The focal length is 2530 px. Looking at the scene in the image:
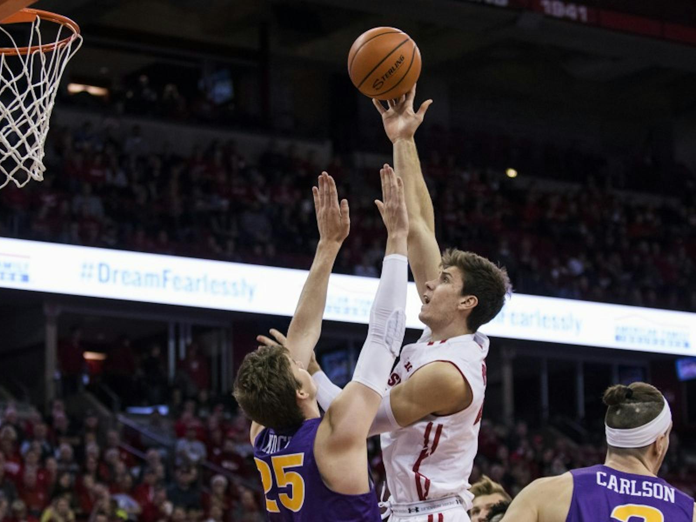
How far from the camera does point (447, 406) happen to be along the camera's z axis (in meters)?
7.96

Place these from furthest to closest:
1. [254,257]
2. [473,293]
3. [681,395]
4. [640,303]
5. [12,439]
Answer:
[681,395], [640,303], [254,257], [12,439], [473,293]

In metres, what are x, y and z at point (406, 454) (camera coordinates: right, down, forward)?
(0.19, 0.63, 8.23)

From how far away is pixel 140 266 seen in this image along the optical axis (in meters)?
32.7

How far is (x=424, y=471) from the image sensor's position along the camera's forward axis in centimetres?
817

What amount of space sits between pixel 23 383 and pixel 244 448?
816 centimetres

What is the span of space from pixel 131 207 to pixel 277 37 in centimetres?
1322

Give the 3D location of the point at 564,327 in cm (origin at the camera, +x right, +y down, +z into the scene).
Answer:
(333, 102, 3891)

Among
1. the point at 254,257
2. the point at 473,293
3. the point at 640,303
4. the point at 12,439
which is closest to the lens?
the point at 473,293

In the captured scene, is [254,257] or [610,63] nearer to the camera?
[254,257]

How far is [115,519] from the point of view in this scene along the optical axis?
23.7 metres

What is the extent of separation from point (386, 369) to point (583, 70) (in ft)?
138

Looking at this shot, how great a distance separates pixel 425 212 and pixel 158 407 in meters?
25.3

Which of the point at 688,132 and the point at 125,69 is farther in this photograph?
the point at 688,132

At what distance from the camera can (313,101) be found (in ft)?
165

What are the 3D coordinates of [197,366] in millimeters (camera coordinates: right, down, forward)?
(-2297, 1615, 38512)

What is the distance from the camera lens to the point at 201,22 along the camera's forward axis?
4766 centimetres

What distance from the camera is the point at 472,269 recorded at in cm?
842

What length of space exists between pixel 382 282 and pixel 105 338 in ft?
118

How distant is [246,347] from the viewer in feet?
132

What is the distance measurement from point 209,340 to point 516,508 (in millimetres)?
33556

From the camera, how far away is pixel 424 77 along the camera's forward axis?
5139 centimetres

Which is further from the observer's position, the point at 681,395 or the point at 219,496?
the point at 681,395
